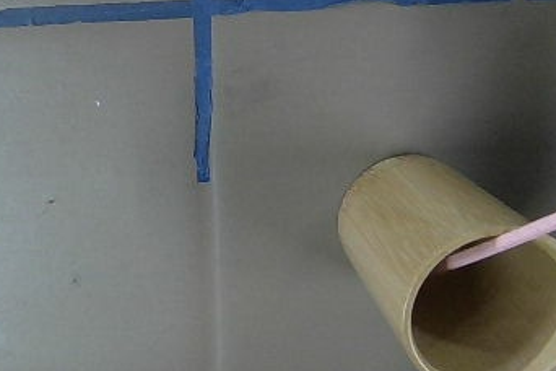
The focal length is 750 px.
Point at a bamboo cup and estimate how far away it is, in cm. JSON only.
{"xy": [469, 298], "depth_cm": 41.0}
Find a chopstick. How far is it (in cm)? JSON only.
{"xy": [542, 228], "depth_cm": 31.0}
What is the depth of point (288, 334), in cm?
47.1
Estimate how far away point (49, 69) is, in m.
0.43
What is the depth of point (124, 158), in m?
0.44
